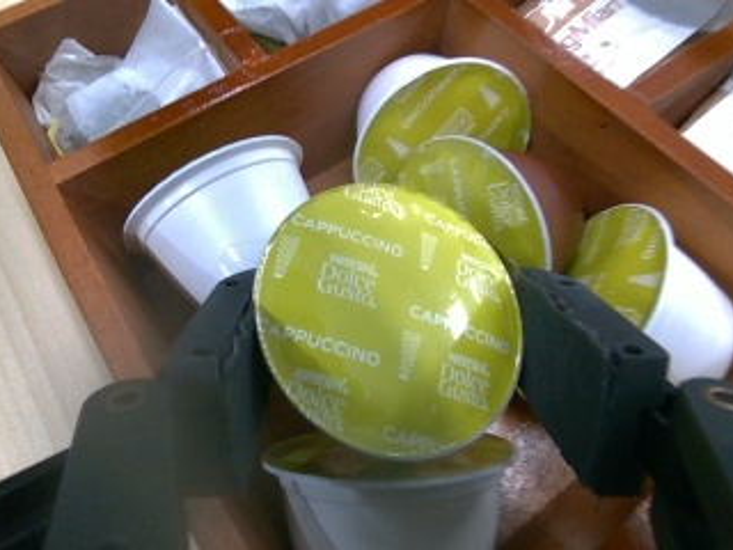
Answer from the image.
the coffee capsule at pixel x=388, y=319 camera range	3.0 in
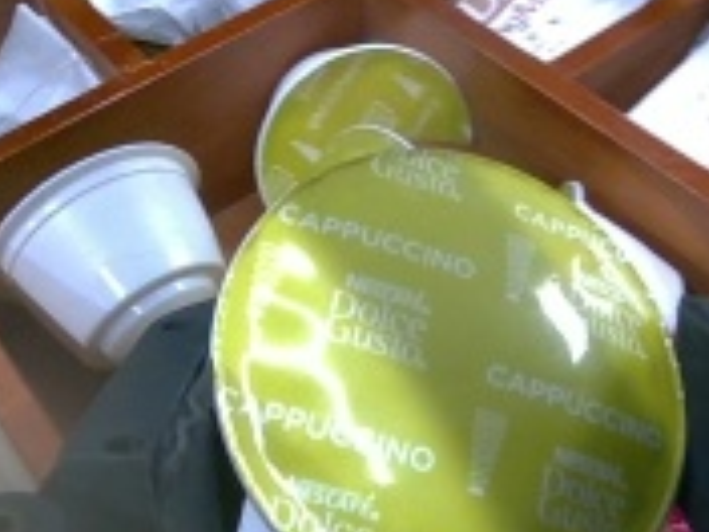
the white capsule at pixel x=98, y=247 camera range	7.0 in
